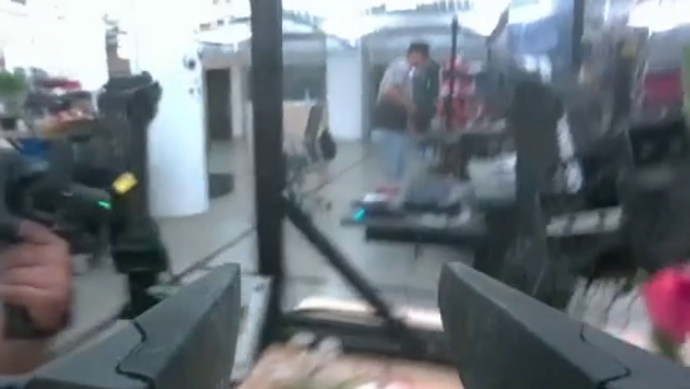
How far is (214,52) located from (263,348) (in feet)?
14.982

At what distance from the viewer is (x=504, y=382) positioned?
8.2 cm

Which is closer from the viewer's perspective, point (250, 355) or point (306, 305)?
point (250, 355)

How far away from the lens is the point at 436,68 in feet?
13.761

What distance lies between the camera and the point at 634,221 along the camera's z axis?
1.129 feet

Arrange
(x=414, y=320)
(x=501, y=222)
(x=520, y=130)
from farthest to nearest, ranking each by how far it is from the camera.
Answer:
(x=501, y=222), (x=414, y=320), (x=520, y=130)

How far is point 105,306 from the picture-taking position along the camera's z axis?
267.4 centimetres

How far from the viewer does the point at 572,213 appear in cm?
38.7

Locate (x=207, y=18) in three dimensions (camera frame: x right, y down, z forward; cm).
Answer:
(-125.8, -160.6, 427.7)

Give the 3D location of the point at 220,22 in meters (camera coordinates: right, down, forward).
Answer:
(-1.187, -1.633, 4.476)

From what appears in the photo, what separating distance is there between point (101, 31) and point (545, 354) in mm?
4611

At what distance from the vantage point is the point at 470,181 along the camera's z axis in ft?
4.978

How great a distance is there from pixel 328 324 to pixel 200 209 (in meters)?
4.208

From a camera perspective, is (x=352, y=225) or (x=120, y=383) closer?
(x=120, y=383)

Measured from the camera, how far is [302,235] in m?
0.688

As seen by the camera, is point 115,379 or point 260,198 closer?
point 115,379

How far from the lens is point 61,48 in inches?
149.99

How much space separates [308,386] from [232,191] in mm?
4957

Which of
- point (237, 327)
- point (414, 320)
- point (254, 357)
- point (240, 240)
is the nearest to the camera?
point (237, 327)

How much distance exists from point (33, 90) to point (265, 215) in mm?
3721

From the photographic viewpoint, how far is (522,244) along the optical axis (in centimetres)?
64.8

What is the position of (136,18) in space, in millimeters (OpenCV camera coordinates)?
(-1822, -1539, 4024)

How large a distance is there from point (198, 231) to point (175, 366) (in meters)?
4.381
